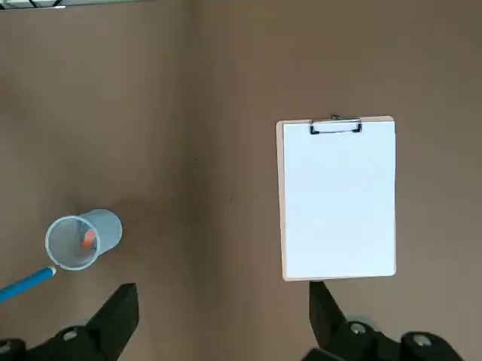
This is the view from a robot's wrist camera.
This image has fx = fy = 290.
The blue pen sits 40.7 centimetres from the camera.
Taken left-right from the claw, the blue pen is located 28.2 centimetres to the left.
